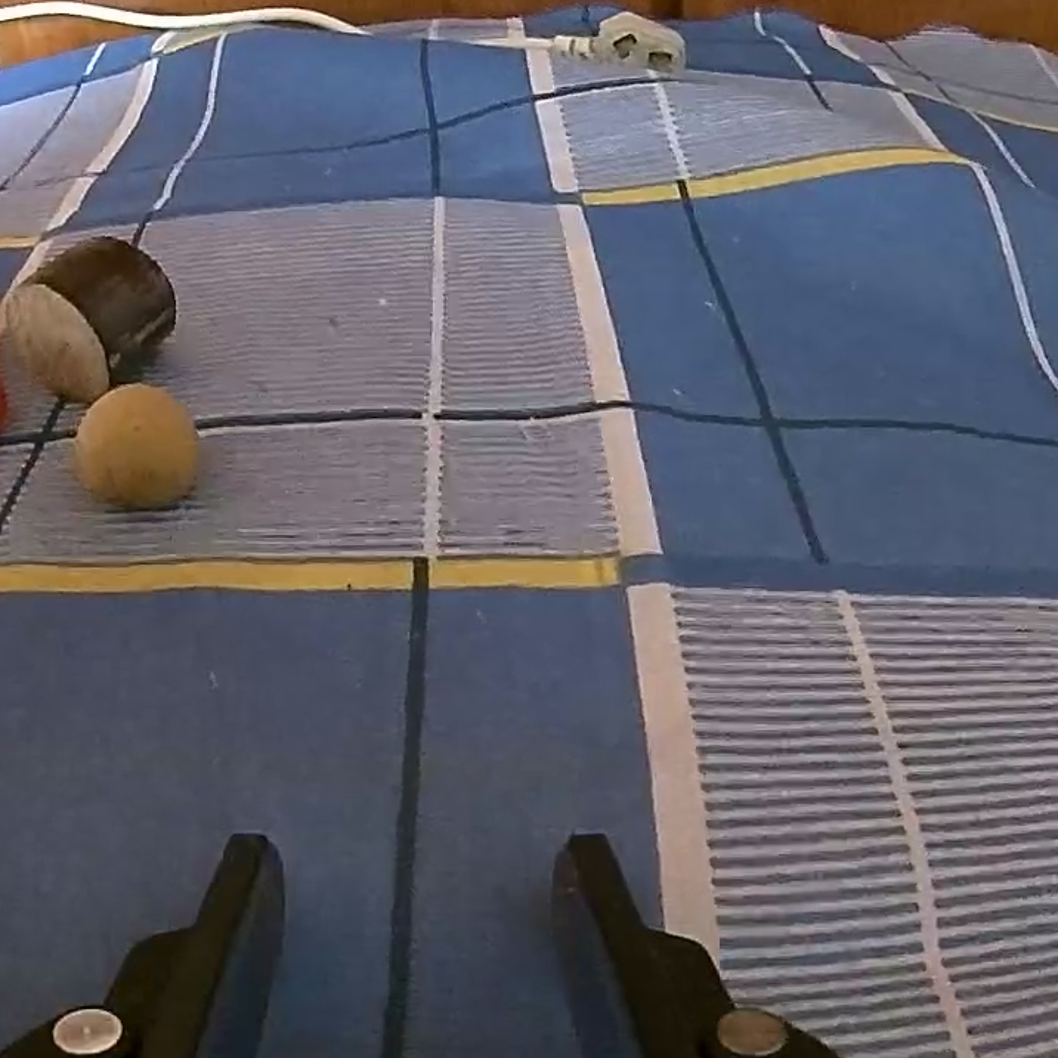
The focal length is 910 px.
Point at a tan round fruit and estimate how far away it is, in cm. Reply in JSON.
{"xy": [136, 442], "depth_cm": 17.3}
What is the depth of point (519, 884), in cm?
12.7
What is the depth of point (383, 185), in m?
0.269
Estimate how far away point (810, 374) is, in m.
0.199
